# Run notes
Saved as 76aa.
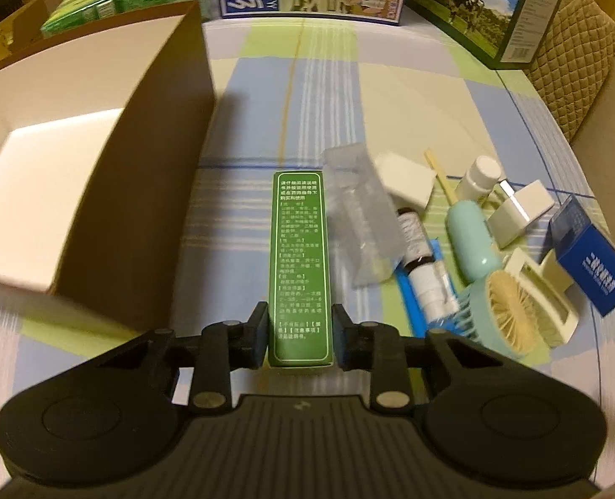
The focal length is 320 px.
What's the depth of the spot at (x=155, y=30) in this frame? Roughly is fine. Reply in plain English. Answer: Its depth is about 20 centimeters.
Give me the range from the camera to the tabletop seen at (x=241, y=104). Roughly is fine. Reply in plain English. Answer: Depth: 29 centimeters.
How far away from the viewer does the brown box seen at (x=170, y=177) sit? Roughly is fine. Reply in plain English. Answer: About 19 centimeters from the camera.
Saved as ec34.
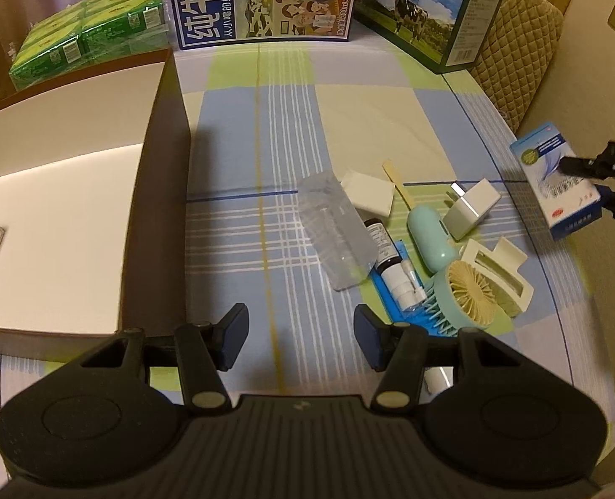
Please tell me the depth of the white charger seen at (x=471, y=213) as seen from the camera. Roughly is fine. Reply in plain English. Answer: Close to 26 centimeters.
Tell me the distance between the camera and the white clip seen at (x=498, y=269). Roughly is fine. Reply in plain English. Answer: Roughly 26 centimeters.
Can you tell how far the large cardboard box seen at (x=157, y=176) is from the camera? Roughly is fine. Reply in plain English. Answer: The depth is 19 centimeters.
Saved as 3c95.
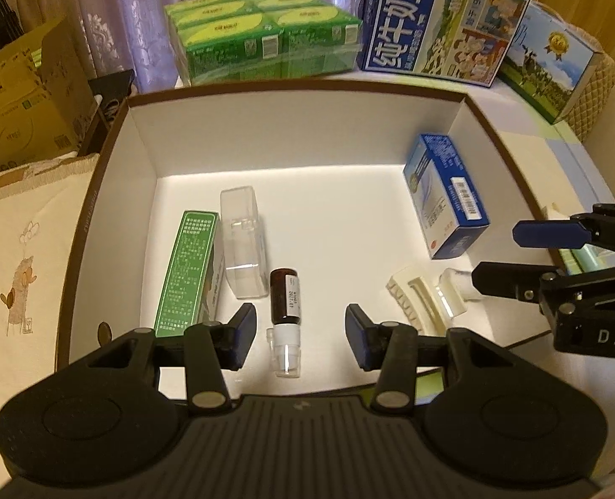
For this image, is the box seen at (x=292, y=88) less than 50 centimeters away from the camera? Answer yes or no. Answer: yes
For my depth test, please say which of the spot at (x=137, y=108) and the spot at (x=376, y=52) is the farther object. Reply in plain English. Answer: Farther: the spot at (x=376, y=52)
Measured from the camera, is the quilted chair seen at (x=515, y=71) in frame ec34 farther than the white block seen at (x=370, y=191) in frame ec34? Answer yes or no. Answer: yes
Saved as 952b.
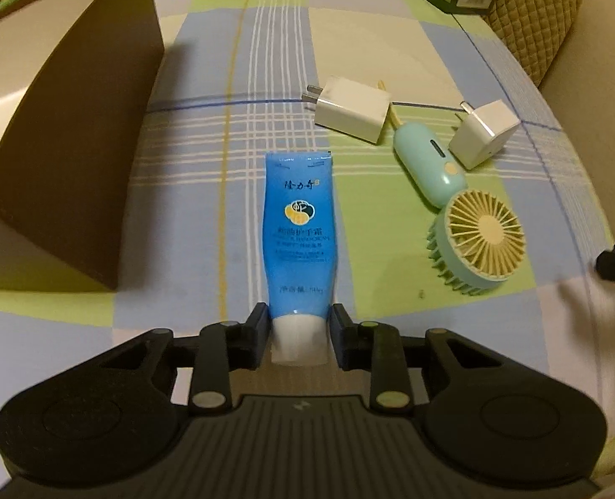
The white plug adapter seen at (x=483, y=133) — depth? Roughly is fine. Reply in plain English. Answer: Roughly 19 centimeters from the viewpoint.
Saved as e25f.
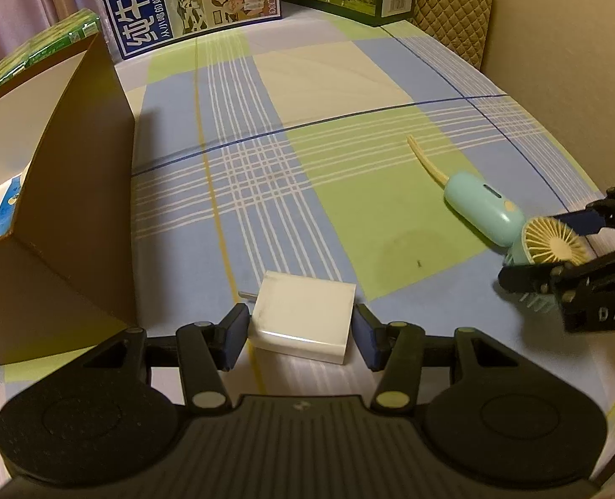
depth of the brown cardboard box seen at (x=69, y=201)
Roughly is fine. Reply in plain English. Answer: The brown cardboard box seen at (x=69, y=201) sits about 13 centimeters away.
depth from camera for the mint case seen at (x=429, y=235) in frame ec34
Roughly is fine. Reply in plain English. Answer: Approximately 26 centimeters.
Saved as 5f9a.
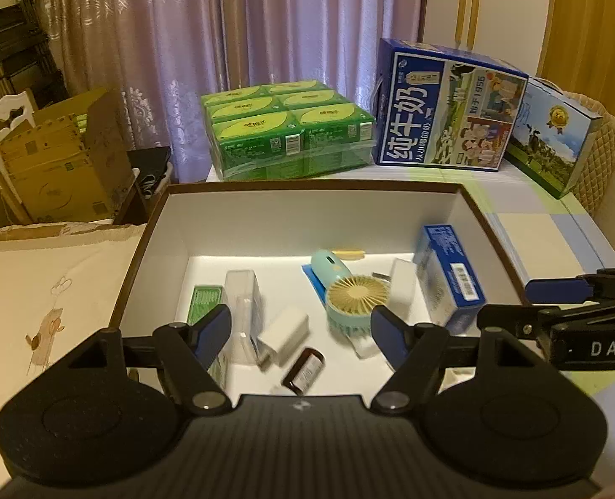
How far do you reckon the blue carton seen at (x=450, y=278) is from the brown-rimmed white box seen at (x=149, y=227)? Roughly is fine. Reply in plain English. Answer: That's roughly 31 centimeters.
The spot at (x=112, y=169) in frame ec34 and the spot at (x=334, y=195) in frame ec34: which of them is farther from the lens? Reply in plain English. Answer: It's the spot at (x=112, y=169) in frame ec34.
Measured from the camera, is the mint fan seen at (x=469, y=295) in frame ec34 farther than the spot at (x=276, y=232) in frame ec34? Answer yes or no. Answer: no
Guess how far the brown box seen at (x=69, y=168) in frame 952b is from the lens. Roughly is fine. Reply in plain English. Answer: Its depth is about 11 centimeters.
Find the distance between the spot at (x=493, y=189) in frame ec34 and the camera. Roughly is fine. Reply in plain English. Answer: 27 centimeters from the camera.
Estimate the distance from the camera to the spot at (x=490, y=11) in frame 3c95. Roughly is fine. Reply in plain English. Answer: The camera is 34 centimeters from the spot at (x=490, y=11) in frame 3c95.
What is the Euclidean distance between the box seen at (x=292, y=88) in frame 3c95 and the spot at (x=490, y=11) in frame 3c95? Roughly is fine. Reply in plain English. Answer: I get 41 centimeters.
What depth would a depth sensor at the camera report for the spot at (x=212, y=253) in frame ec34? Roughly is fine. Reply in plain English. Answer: The camera is 27 centimeters from the spot at (x=212, y=253) in frame ec34.
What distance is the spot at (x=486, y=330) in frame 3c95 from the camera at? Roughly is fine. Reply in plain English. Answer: The camera is 27 centimeters from the spot at (x=486, y=330) in frame 3c95.
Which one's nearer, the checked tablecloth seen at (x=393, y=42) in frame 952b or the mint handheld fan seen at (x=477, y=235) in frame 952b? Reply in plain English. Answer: The mint handheld fan is closer to the camera.
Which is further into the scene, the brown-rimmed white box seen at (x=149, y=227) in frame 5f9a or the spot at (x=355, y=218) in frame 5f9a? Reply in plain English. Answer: The spot at (x=355, y=218) in frame 5f9a is more distant.
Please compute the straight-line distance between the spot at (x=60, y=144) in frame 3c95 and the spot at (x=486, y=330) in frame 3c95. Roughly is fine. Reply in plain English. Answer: Looks like 113 centimeters.
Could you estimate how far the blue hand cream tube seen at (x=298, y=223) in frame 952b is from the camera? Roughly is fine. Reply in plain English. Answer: Roughly 17 centimeters from the viewpoint.
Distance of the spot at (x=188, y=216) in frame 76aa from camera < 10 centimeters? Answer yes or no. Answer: no
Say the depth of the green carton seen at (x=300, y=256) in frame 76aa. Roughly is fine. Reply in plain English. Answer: Close to 15 centimeters.
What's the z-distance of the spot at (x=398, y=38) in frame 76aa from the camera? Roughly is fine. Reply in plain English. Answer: Its depth is about 37 centimeters.
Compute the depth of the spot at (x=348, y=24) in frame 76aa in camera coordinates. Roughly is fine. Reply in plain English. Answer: Depth: 38 centimeters.
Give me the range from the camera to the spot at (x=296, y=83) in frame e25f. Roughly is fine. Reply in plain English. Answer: The camera is 31 centimeters from the spot at (x=296, y=83) in frame e25f.
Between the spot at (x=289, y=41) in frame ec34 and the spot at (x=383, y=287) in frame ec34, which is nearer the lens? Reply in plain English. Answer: It looks like the spot at (x=383, y=287) in frame ec34 is nearer.
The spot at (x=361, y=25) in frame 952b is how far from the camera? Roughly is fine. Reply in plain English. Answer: I'd say 29 centimeters.
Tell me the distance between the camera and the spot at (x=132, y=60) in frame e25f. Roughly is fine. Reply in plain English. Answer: It's about 38 centimeters away.
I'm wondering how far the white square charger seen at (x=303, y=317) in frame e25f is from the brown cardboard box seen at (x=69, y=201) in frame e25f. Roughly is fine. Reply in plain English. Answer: It's about 14 centimeters.
